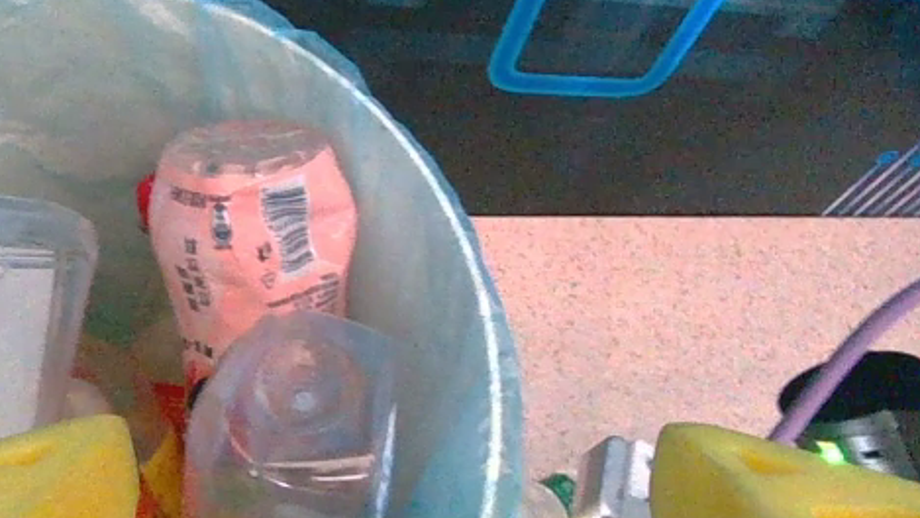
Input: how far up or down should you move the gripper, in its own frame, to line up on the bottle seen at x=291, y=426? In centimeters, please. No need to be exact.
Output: 6 down
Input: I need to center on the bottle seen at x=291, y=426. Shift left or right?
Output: left
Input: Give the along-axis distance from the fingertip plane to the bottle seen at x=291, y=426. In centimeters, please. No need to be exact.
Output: 7
